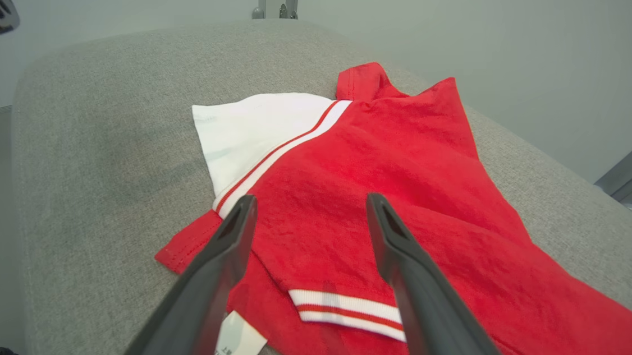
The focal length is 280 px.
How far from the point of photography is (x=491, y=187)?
233 millimetres

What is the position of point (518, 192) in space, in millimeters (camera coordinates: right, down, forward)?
(176, 13, 245)

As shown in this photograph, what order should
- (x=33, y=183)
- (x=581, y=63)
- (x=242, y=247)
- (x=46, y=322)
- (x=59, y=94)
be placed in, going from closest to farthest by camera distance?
(x=242, y=247), (x=46, y=322), (x=33, y=183), (x=59, y=94), (x=581, y=63)

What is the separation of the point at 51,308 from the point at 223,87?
24.3cm

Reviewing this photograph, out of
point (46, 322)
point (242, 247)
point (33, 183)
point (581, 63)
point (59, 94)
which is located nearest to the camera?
point (242, 247)

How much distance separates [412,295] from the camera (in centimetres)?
7.2

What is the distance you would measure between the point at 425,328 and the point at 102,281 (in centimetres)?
16.9

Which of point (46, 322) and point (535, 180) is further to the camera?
point (535, 180)

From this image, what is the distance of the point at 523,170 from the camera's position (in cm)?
27.2

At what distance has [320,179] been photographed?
8.26 inches

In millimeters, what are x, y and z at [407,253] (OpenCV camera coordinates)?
(27, 22, 81)

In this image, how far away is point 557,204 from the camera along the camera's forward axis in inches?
9.62

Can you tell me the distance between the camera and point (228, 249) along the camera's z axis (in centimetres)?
8.1

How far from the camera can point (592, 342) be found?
15.6cm

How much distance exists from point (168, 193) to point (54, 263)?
0.08 meters

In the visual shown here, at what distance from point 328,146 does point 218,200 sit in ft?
0.34

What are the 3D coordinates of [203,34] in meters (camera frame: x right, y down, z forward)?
(-0.162, -0.208, 0.391)

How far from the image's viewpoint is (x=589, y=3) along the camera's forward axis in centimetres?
43.7

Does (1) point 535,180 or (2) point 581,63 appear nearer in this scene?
(1) point 535,180

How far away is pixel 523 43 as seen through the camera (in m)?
0.53

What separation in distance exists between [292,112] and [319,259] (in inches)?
6.36

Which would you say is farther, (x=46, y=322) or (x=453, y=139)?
(x=453, y=139)

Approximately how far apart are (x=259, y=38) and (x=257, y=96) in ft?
0.53
